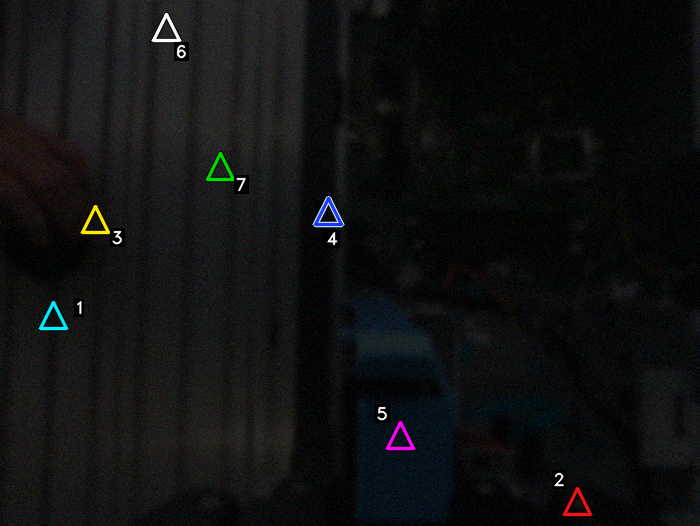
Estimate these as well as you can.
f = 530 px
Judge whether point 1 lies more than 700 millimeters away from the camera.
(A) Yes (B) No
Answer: (B) No
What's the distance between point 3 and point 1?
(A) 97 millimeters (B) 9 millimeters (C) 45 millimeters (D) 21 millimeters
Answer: (A) 97 millimeters
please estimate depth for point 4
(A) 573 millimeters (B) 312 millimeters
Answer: (B) 312 millimeters
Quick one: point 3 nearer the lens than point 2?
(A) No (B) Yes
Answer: (A) No
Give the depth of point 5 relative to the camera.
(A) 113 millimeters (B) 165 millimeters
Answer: (A) 113 millimeters
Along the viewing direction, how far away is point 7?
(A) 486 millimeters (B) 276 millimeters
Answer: (A) 486 millimeters
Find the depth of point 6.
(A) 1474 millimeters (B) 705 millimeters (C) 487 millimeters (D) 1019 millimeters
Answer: (C) 487 millimeters
